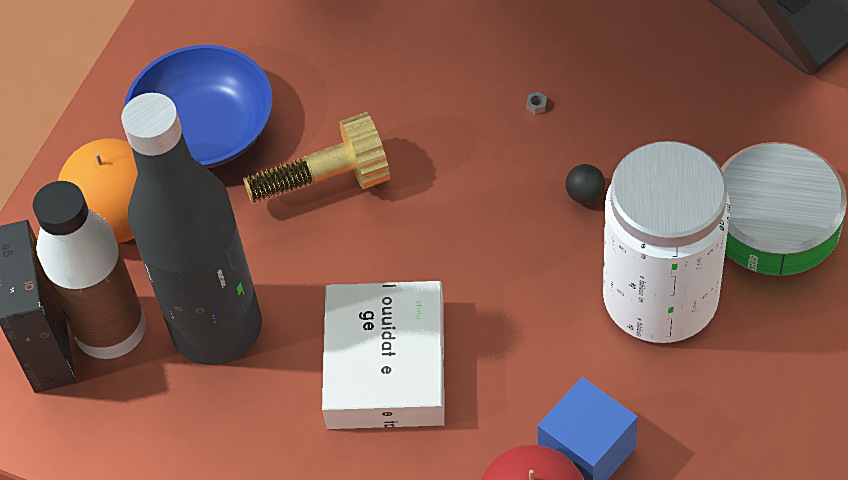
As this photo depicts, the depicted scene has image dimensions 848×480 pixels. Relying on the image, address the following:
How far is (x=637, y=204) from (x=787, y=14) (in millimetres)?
281

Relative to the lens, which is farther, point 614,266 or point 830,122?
point 830,122

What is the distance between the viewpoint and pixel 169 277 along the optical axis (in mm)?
1138

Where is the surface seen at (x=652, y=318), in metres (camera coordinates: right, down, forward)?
(0.140, 0.048, 1.184)

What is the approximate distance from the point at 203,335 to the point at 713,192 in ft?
1.068

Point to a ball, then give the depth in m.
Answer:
[585,184], 1.253 m

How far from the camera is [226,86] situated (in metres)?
1.337

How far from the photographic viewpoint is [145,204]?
109.6cm

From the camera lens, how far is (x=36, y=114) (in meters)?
2.449

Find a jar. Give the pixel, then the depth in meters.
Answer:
(665, 241), 1.113 meters

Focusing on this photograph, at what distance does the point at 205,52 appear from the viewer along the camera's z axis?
52.43 inches

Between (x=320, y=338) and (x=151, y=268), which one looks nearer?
(x=151, y=268)

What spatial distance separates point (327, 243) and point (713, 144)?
0.267 meters

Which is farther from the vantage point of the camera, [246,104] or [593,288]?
[246,104]

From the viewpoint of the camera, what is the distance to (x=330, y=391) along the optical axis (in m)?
1.181

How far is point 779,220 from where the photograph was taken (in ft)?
3.990

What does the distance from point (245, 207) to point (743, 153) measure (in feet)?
1.084

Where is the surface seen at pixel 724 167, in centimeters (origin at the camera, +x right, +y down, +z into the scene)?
(19.3, -4.7, 124.2)

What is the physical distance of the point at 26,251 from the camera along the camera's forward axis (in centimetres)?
116.8
